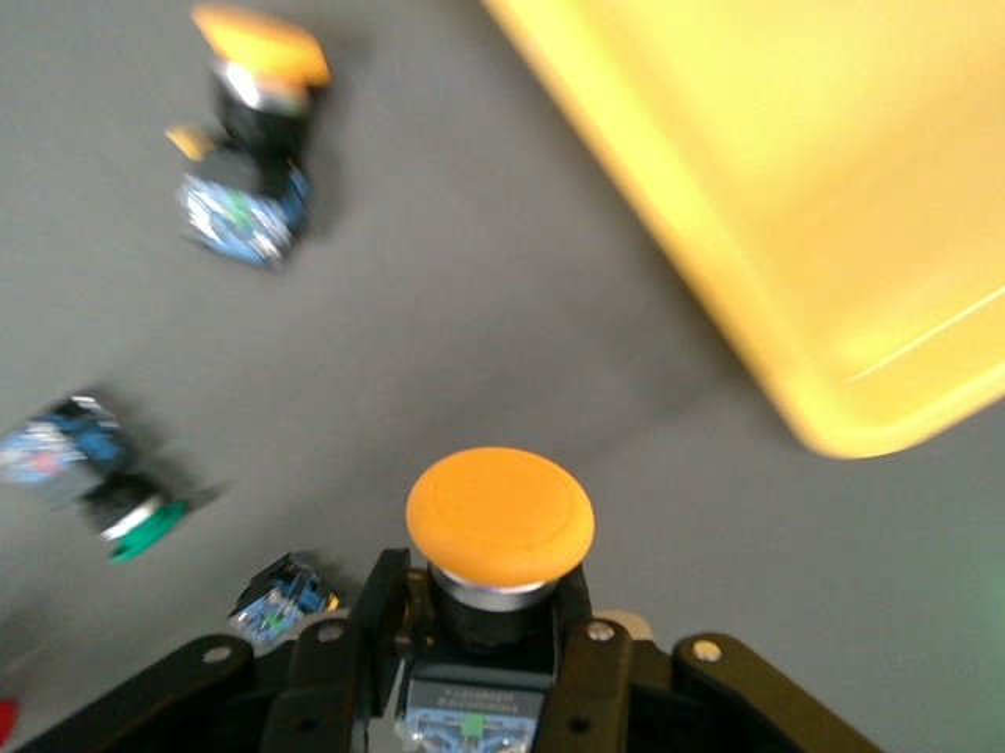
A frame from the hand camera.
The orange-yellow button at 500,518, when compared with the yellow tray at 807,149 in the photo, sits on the left.
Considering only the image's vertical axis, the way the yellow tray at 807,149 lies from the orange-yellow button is up.
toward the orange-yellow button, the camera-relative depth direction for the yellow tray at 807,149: closer
